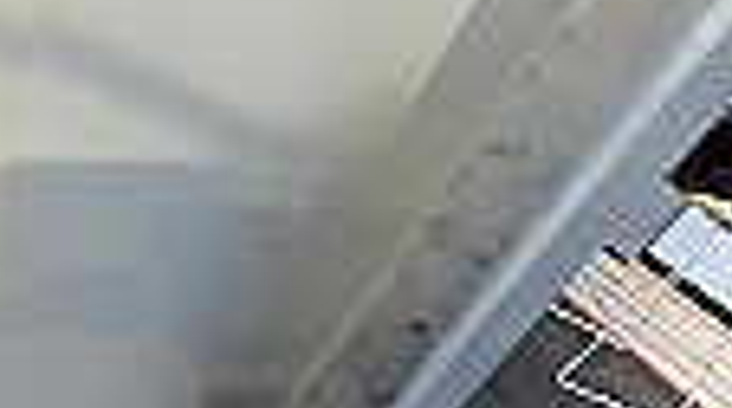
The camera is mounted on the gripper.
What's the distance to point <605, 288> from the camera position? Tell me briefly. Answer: 281 centimetres, roughly.
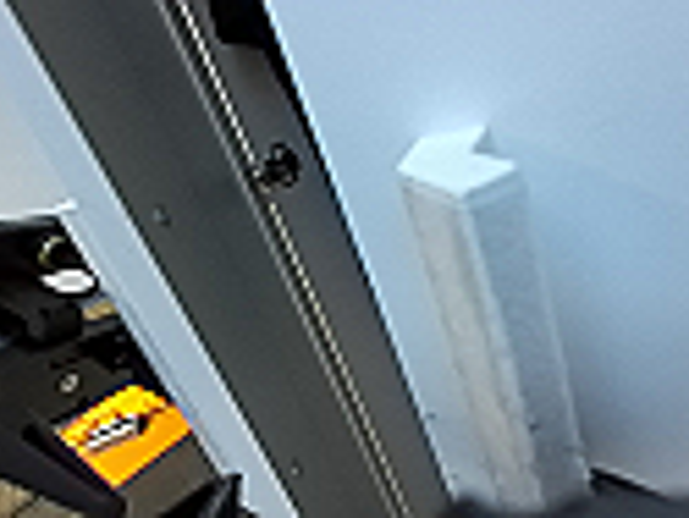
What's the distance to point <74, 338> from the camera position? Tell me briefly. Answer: 24 centimetres, roughly.
